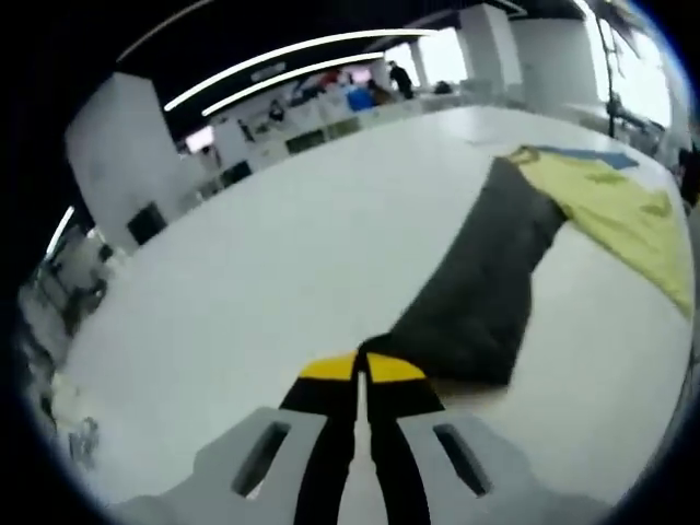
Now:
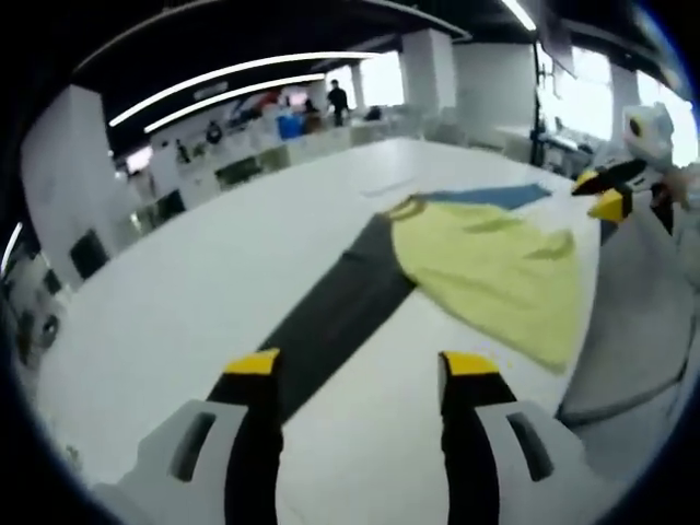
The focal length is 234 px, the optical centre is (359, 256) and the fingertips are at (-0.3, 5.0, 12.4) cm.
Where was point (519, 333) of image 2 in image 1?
[660, 273]
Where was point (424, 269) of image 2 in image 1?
[571, 204]
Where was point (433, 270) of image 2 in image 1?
[579, 206]
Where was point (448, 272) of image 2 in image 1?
[592, 210]
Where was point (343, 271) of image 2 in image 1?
[493, 203]
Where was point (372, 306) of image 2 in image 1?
[536, 236]
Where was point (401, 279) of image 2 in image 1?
[555, 212]
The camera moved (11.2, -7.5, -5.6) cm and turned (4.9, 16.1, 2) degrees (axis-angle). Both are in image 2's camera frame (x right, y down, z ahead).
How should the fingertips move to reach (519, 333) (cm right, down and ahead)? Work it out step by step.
In image 1: (660, 273)
Lens distortion: too large to triangulate
Depth by eye ≈ 22.6 cm
Right of the camera ≈ 19.8 cm
Down from the camera ≈ 9.5 cm
From the fingertips = (right, down, depth) − fingertips = (19.8, 9.5, 22.6) − (-0.3, 5.0, 12.4) = (20.1, 4.5, 10.2) cm
Would closing now pinch that exact spot? no
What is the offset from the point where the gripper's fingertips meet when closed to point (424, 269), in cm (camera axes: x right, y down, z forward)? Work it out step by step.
In image 1: (571, 204)
Lens distortion: too large to triangulate
Depth by eye ≈ 33.5 cm
Right of the camera ≈ 9.7 cm
Down from the camera ≈ 1.9 cm
From the fingertips = (right, down, depth) − fingertips = (9.7, 1.9, 33.5) − (-0.3, 5.0, 12.4) = (10.0, -3.1, 21.1) cm
Would closing now pinch that exact spot? no
